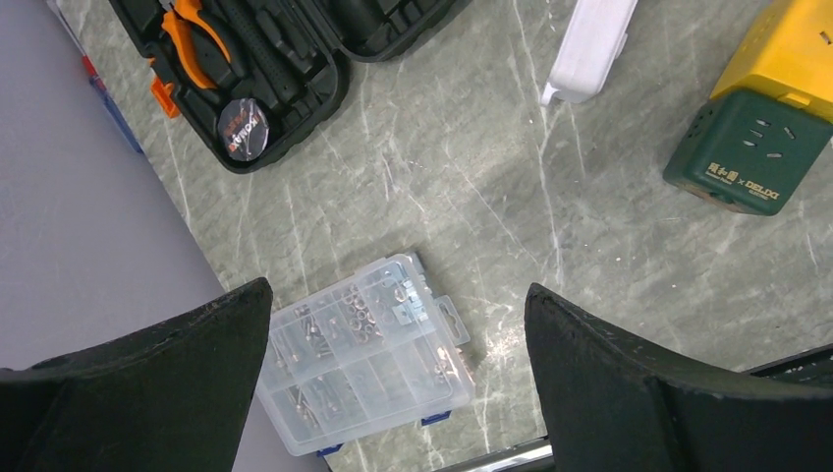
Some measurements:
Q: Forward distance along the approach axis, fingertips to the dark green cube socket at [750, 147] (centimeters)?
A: 11.2
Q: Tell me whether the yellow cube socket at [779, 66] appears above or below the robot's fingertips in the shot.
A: above
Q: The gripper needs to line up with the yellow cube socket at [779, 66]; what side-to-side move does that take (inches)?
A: 7.9 to the right
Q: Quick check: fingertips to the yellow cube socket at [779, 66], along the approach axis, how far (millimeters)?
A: 137
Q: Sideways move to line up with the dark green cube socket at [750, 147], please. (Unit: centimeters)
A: 19.6 to the right
